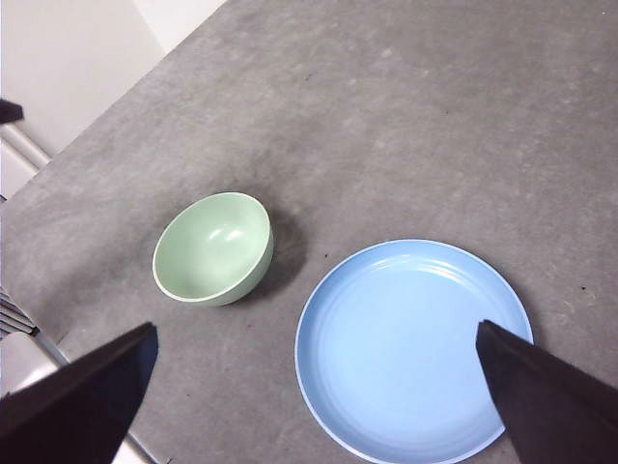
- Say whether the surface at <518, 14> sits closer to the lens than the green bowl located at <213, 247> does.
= Nope.
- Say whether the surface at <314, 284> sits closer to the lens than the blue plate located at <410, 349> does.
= Nope.
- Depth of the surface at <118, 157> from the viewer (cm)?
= 70.6
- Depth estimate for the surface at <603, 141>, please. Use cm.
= 46.0
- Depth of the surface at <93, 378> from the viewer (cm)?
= 9.3
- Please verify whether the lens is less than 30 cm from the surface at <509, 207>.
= Nope.
